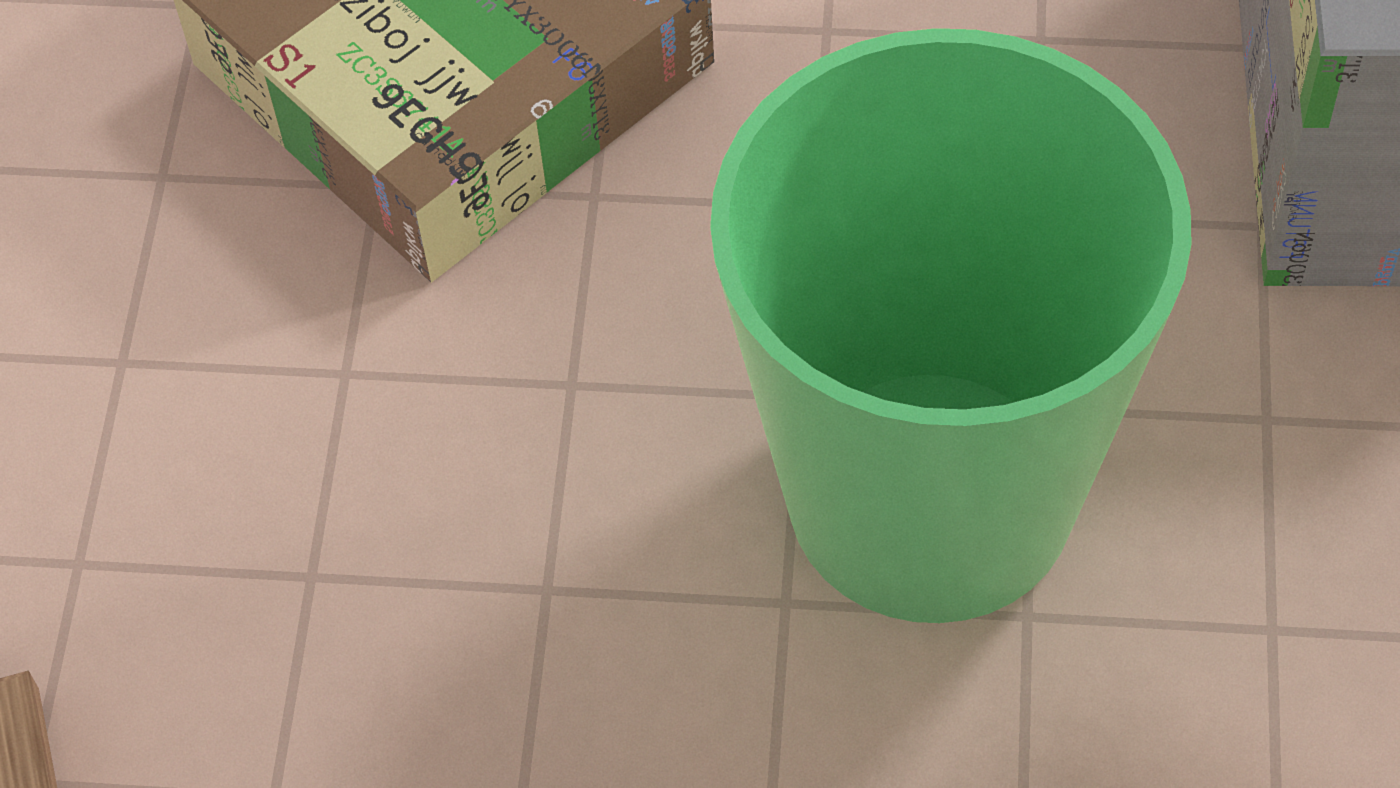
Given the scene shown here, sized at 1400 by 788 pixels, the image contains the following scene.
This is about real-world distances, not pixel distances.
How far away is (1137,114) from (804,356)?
0.286 feet

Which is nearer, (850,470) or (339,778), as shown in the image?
(850,470)

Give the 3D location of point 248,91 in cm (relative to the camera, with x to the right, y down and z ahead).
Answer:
(-9.4, -6.3, 58.9)

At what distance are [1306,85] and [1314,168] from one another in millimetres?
21

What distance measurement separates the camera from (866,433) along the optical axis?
1.496ft

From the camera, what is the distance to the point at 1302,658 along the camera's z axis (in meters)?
0.53

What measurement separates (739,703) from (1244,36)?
0.609 ft

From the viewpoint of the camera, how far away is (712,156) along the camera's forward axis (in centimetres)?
59.1

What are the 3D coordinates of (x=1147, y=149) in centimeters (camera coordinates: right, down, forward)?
(7.5, -4.1, 47.3)

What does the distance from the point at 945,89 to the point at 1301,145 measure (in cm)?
7.7

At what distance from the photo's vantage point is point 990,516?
484 mm

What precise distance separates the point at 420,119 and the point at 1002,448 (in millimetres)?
164

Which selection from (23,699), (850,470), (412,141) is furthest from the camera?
(412,141)

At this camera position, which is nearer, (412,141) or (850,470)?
(850,470)

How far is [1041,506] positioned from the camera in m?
0.49

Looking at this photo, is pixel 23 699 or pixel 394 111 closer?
pixel 23 699

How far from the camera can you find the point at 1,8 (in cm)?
61.8

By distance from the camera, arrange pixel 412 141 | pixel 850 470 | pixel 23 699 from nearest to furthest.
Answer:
pixel 850 470 < pixel 23 699 < pixel 412 141

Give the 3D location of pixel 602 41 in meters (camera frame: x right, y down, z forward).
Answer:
(-0.020, -0.072, 0.573)

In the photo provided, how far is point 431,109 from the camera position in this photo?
0.57 metres

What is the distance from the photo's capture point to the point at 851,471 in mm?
474

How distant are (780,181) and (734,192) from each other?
2.1 cm

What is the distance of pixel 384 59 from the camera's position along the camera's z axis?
573mm
